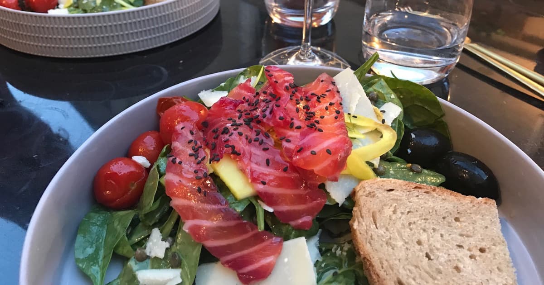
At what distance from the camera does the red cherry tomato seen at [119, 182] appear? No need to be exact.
21 centimetres
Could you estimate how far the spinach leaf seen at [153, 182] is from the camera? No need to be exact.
21 centimetres
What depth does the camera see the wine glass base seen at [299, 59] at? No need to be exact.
33 centimetres
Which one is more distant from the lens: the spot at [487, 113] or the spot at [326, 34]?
the spot at [326, 34]
